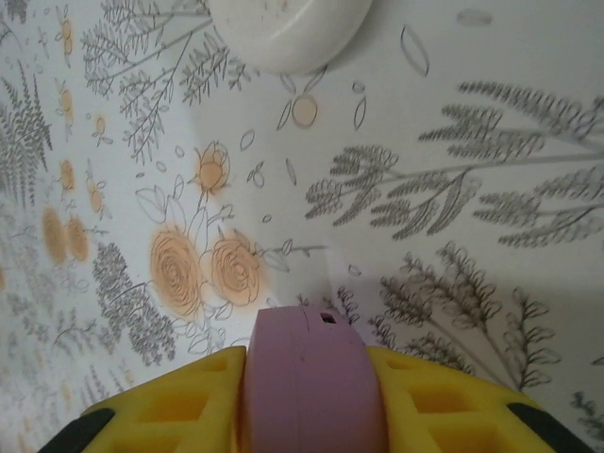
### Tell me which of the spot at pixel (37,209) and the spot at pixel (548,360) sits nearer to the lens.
The spot at pixel (548,360).

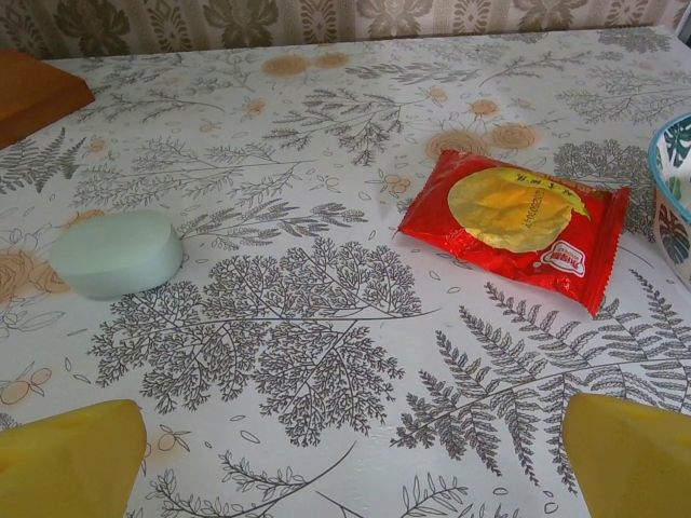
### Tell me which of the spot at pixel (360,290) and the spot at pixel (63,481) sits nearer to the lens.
The spot at pixel (63,481).

